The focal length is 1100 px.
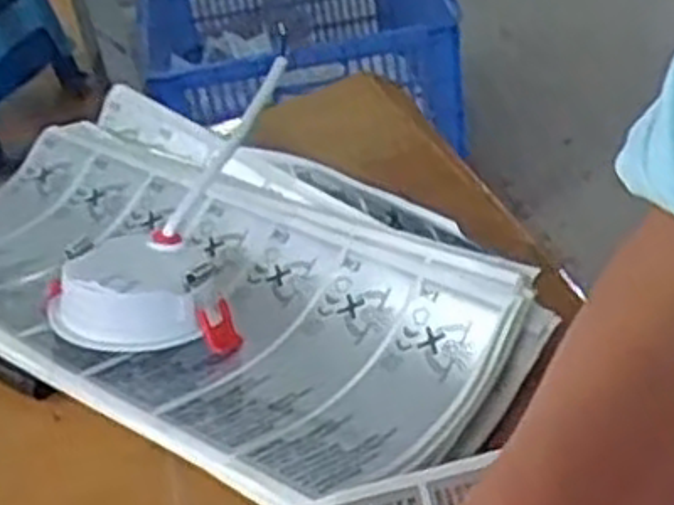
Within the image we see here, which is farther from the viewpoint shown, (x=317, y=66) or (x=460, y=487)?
(x=317, y=66)

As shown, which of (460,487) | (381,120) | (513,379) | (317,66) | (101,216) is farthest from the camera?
(317,66)

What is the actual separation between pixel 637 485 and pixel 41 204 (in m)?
0.383

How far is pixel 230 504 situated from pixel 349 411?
0.056 m

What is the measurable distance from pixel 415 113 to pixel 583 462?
1.258ft

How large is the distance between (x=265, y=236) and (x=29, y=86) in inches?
85.25

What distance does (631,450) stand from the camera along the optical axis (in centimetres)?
29.3

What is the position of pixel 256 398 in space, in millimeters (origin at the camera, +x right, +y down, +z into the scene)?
(-31, 57, 437)

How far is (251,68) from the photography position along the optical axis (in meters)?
1.643

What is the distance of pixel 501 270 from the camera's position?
447 millimetres

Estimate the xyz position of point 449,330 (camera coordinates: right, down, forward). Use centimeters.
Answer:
(4.5, 3.1, 44.0)

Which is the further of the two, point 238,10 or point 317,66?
point 238,10

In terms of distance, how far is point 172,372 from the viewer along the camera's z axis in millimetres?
449

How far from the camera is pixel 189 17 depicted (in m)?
2.298

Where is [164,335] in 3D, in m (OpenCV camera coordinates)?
(-0.070, 0.034, 0.454)

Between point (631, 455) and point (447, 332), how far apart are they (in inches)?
6.03

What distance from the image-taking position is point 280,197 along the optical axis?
0.529 meters

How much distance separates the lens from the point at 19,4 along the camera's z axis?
235.8 cm

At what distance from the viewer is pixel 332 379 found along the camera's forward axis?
0.442 metres

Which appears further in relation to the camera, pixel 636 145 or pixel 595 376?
pixel 636 145

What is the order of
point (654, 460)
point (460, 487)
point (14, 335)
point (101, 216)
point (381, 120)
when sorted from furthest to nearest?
point (381, 120) > point (101, 216) > point (14, 335) > point (460, 487) > point (654, 460)

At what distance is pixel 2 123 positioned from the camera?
2314mm

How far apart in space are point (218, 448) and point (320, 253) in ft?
0.387
